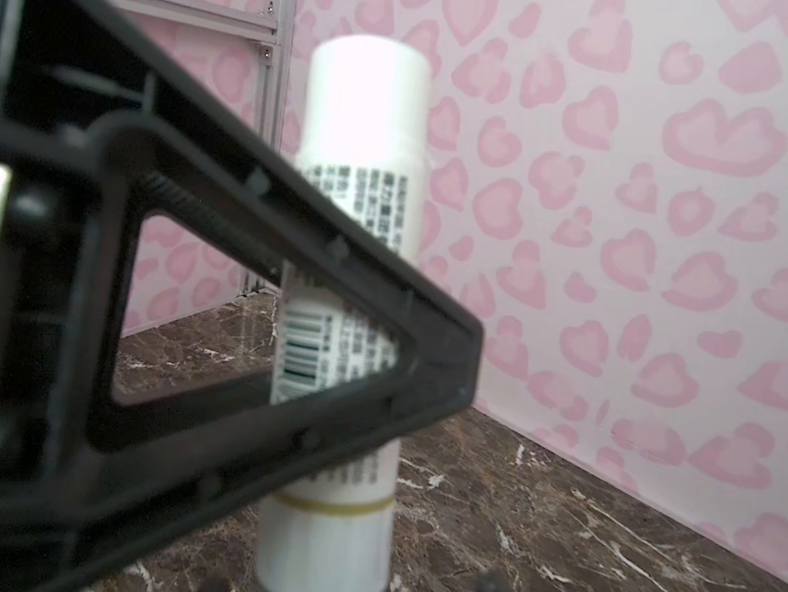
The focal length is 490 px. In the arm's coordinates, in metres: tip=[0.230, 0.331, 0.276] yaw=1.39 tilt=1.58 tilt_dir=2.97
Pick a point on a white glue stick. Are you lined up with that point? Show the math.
White glue stick: at (352, 166)
Spot straight below the gripper: (345, 563)
Gap right in the picture ≈ -0.009 m
Gap up in the picture ≈ 0.020 m
Picture right, in the arm's axes = (cos(yaw), sin(yaw)) = (cos(1.39), sin(1.39)) = (0.180, 0.984)
Picture up, in the arm's axes = (-sin(yaw), cos(yaw)) = (-0.984, 0.180)
Move = gap right × picture right + gap up × picture up = -0.009 × (0.180, 0.984) + 0.020 × (-0.984, 0.180) = (-0.021, -0.005) m
Goal = tip + move = (0.230, 0.331) + (-0.021, -0.005) = (0.209, 0.326) m
Length of the move = √((-0.021)² + (-0.005)²) = 0.022 m
Lined up (within 0.02 m)? 0.022 ≥ 0.02, so no
